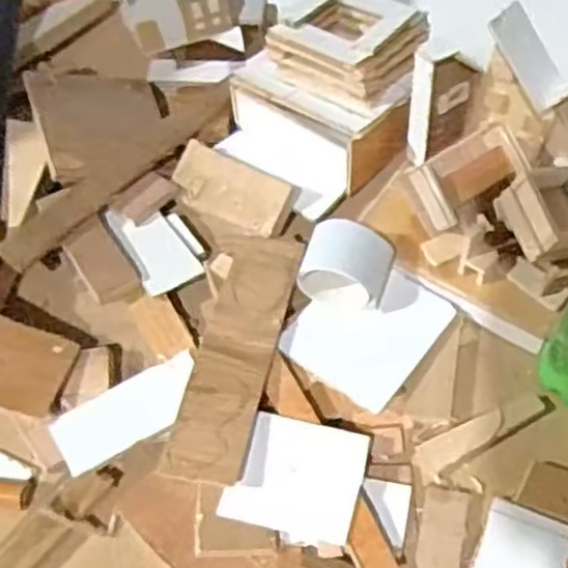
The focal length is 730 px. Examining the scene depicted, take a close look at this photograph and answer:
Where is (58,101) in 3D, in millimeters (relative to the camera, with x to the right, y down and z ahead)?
(-173, -141, 610)

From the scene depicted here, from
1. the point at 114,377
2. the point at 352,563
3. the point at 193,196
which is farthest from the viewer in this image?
the point at 193,196

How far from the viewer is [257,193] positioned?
57.7cm

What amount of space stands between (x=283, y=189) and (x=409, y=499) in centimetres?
25.4

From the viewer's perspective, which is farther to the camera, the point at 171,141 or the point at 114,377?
the point at 171,141

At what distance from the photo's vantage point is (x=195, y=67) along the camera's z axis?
2.241 ft

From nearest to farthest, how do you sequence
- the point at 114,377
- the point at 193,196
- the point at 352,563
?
the point at 352,563, the point at 114,377, the point at 193,196

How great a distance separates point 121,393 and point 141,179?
0.604 feet

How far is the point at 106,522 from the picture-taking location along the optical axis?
47.0cm

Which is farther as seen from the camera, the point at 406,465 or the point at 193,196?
the point at 193,196

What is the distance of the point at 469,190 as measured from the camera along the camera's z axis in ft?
1.772

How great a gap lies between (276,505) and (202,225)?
0.246 metres

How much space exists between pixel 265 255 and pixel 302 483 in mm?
179

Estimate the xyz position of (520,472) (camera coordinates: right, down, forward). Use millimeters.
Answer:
(158, 126, 464)

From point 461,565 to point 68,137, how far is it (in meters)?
0.429

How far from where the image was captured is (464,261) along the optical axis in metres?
0.521

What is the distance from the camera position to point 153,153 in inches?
23.47

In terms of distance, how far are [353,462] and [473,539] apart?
9.1 cm

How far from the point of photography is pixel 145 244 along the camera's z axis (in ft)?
1.873

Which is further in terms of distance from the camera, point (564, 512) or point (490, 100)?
point (490, 100)

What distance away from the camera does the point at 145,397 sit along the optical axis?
1.627 ft

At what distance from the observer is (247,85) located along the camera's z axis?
0.604 m

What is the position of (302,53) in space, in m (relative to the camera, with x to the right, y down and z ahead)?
(0.016, -0.175, 0.573)
